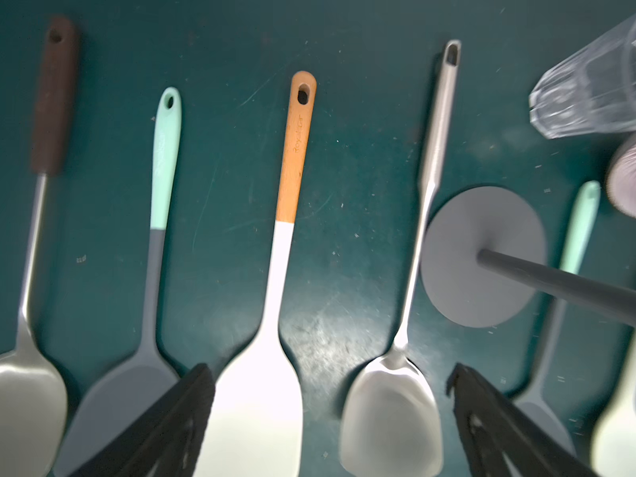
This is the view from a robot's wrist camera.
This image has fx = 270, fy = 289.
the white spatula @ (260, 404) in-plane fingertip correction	7.0 centimetres to the left, then 17.1 centimetres down
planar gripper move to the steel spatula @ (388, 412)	6.0 centimetres to the right, then 20.2 centimetres down
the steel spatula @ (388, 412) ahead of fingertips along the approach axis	10.9 centimetres
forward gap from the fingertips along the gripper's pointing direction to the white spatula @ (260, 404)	9.7 centimetres
